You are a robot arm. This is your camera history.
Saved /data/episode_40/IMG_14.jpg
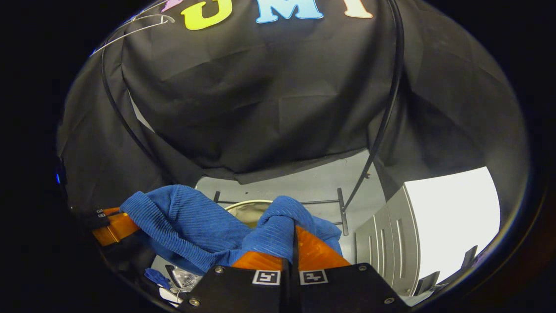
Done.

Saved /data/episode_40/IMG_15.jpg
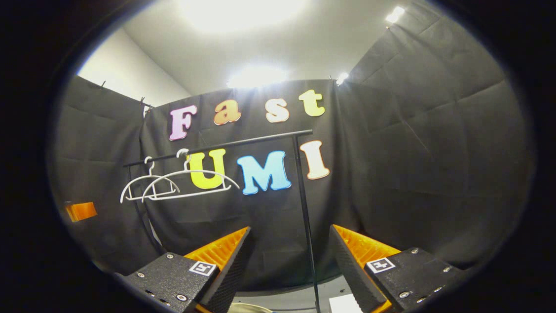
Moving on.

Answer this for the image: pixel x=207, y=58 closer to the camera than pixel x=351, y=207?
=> nope
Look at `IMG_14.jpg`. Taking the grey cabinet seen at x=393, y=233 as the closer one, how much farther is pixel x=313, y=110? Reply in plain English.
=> Looks like 52.2 cm.
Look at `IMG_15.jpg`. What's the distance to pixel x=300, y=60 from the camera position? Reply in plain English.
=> About 229.8 cm.
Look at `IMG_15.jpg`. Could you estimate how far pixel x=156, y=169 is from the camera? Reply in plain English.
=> 101.5 cm, roughly.
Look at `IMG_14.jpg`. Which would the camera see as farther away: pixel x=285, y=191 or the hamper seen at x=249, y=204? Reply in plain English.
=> The more distant is pixel x=285, y=191.
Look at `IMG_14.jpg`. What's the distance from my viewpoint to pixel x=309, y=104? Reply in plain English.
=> I'd say 80.7 cm.
